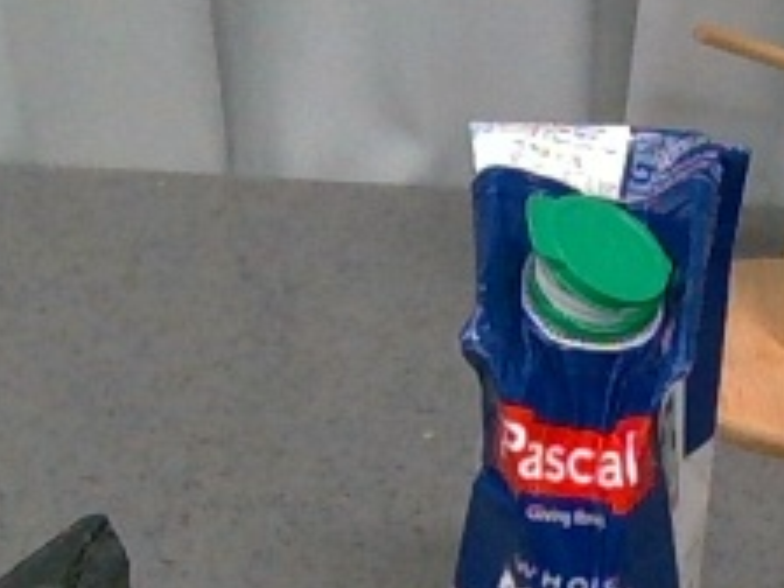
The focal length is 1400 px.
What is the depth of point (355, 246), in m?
0.665
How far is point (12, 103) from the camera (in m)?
0.698
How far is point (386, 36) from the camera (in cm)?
67.8
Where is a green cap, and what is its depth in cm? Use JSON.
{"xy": [600, 267], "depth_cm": 29.6}
